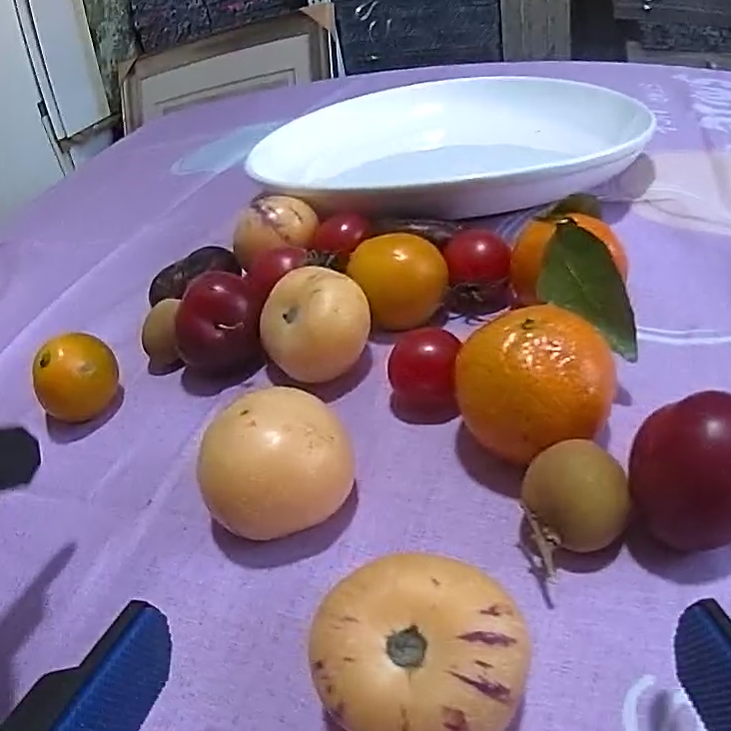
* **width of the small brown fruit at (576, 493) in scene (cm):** 2.8
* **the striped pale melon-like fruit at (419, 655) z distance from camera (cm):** 11.6
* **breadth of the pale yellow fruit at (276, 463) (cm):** 4.4
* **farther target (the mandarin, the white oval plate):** white oval plate
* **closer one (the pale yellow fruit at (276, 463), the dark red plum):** dark red plum
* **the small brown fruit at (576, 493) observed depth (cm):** 14.9
